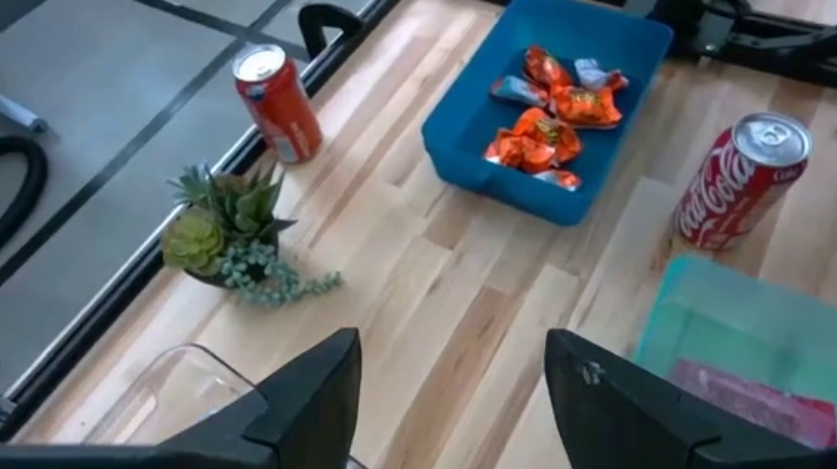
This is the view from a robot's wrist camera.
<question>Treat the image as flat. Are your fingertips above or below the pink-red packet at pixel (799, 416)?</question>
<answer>Above</answer>
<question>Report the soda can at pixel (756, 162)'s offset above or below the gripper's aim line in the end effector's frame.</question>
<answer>Up: 1.0 cm</answer>
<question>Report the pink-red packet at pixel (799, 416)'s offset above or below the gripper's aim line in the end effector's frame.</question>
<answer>Down: 18.3 cm</answer>
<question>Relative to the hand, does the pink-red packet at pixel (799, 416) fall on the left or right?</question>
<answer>Right</answer>
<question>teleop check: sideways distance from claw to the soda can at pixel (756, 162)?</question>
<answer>Right: 24.7 cm</answer>
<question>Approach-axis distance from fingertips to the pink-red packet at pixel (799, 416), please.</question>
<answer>22.1 cm</answer>
